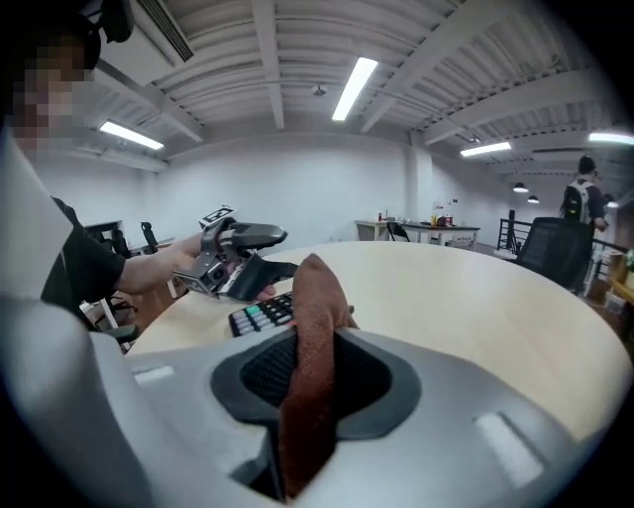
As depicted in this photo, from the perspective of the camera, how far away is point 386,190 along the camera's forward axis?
3218 mm

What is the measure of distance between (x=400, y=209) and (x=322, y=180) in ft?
6.720

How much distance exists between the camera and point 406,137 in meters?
2.889

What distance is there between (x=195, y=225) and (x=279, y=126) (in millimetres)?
2911

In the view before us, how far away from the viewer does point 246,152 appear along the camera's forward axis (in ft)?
8.812

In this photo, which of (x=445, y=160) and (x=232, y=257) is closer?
(x=232, y=257)

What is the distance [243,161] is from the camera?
2734mm

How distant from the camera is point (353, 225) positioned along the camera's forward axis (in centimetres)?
336.9

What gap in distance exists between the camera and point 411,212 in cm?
331.4

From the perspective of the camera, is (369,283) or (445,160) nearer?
(369,283)

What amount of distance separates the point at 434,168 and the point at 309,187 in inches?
138.18

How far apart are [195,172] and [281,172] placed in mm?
2074

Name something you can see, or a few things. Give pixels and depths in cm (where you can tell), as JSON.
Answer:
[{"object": "calculator", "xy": [260, 313]}, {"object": "cloth", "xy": [309, 337], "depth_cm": 8.7}]

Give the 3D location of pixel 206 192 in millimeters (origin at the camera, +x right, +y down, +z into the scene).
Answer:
(-2535, -1389, 2778)

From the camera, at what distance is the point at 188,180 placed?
8.585 ft

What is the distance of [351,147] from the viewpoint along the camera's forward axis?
289.9 cm

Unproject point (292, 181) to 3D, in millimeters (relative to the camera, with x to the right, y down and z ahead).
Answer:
(-551, -1570, 2989)

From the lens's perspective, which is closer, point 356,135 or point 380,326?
point 380,326
